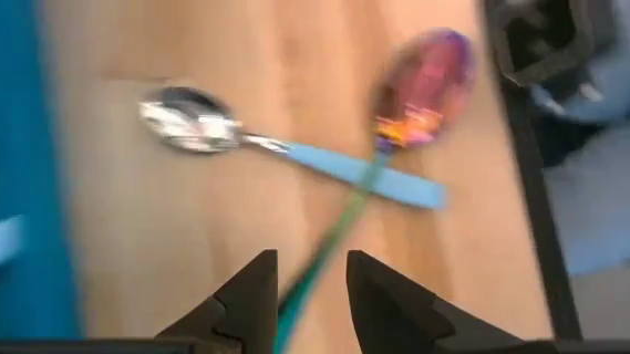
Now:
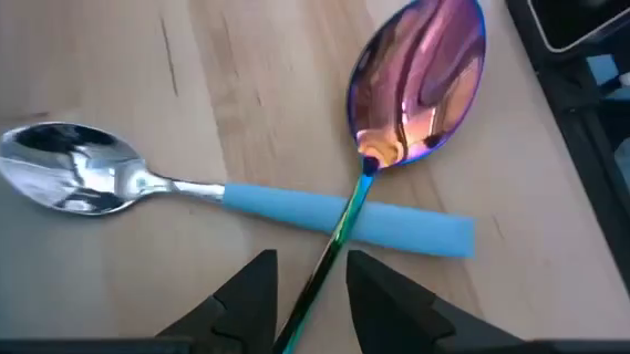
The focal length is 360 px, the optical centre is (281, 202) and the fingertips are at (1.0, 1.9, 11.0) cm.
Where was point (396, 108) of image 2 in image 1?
[406, 108]
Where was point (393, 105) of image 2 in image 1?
[406, 104]
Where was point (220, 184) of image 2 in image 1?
[286, 143]
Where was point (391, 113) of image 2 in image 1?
[404, 109]
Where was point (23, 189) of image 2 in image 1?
[155, 131]
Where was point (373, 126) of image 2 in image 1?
[391, 116]
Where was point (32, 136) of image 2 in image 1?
[165, 95]
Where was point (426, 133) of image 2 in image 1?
[423, 127]
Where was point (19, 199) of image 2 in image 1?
[151, 137]
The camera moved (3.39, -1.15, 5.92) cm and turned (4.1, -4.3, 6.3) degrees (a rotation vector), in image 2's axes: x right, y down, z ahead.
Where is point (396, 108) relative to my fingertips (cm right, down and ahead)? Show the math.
Match in image 1: (406, 108)
Lens distortion: small
With the camera's turn undone = (406, 108) rotated by (-4.1, 4.3, -6.3) degrees = (425, 118)
Disparity in x = 425 - 396 = 29 px
Pixels from centre = 425 - 281 = 144 px
Depth = (focal length * move right - pixels from centre * move ahead) / disparity = (360 * 3.39 - 144 * 5.92) / 29 = (1220.4 - 852.48) / 29 = 367.92 / 29 = 12.7 cm
Right of the camera = (x - centre x) * depth / focal length = (396 - 281) * 12.7 / 360 = 4.1 cm
Down from the camera = (y - centre y) * depth / focal length = (108 - 202) * 12.7 / 360 = -3.3 cm
Offset = (right, down, depth) - fingertips = (4.1, -3.3, 12.7) - (1.0, 1.9, 11.0) = (3.1, -5.2, 1.7) cm
Would closing now pinch that exact spot? no
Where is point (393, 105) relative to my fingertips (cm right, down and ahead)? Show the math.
Match in image 1: (406, 104)
Lens distortion: small
With the camera's turn undone = (406, 104) rotated by (-4.1, 4.3, -6.3) degrees = (424, 114)
Disparity in x = 424 - 393 = 31 px
Pixels from centre = 424 - 281 = 143 px
Depth = (focal length * move right - pixels from centre * move ahead) / disparity = (360 * 3.39 - 143 * 5.92) / 31 = (1220.4 - 846.56) / 31 = 373.84 / 31 = 12.1 cm
Right of the camera = (x - centre x) * depth / focal length = (393 - 281) * 12.1 / 360 = 3.8 cm
Down from the camera = (y - centre y) * depth / focal length = (105 - 202) * 12.1 / 360 = -3.3 cm
Offset = (right, down, depth) - fingertips = (3.8, -3.3, 12.1) - (1.0, 1.9, 11.0) = (2.8, -5.2, 1.1) cm
Would closing now pinch that exact spot? no
